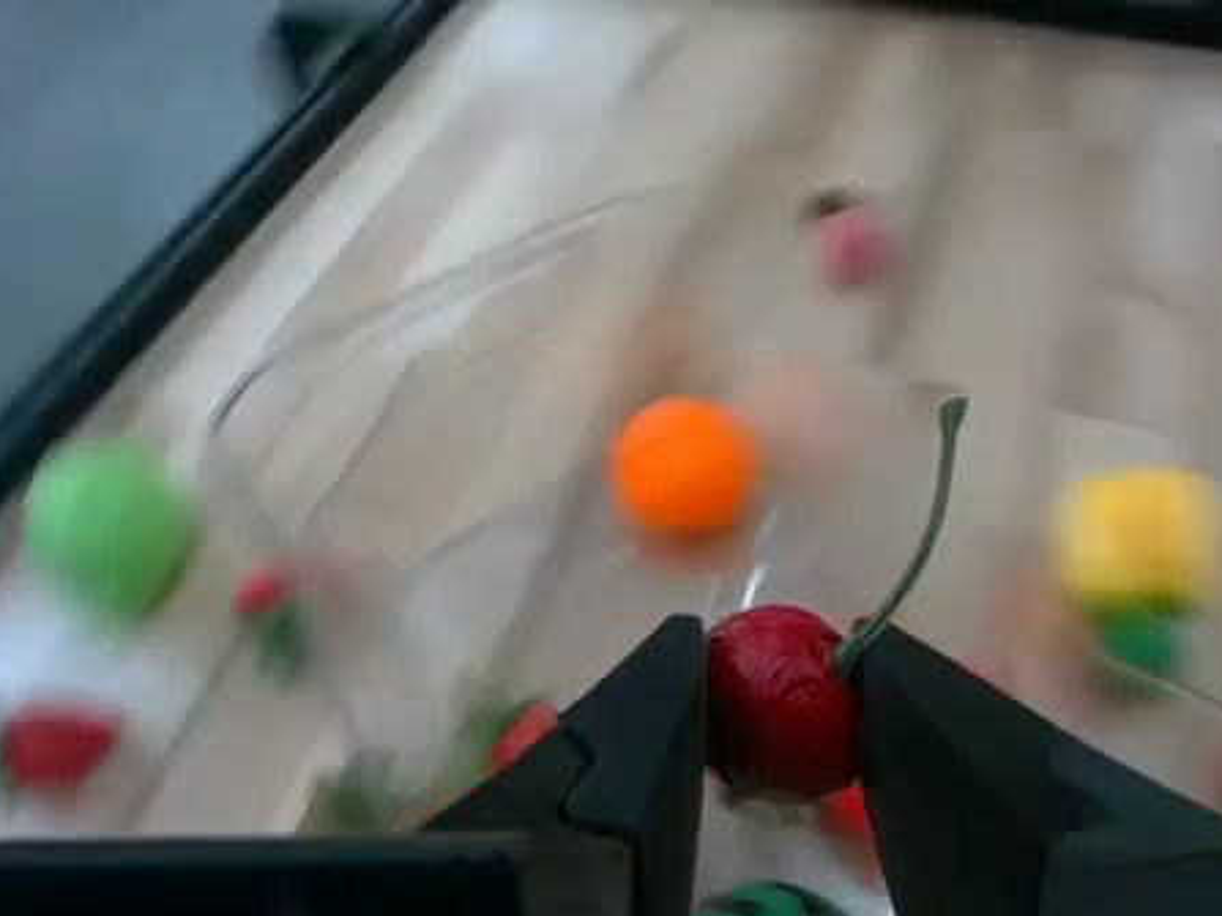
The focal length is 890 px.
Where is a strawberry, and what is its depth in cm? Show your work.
Position in the image: (47, 736)
Opposite edges: (53, 701), (53, 794)
Apparent size = 794 − 701 = 93 px
Actual size ≈ 3.1 cm
Depth = focal length × actual size / apparent size = 890 × 3.1 / 93 = 29.7 cm
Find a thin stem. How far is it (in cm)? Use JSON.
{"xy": [952, 408], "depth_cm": 36.0}
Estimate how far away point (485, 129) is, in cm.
49.0
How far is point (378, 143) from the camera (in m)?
0.489
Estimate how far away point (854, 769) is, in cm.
9.9
